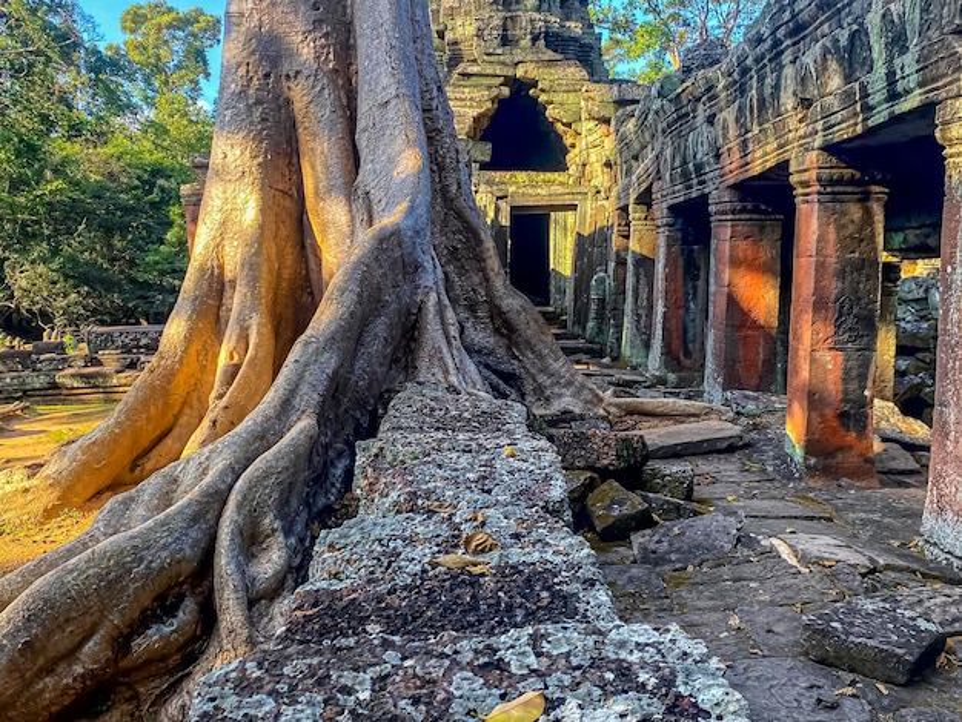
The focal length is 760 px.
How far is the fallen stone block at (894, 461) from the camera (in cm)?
567.2
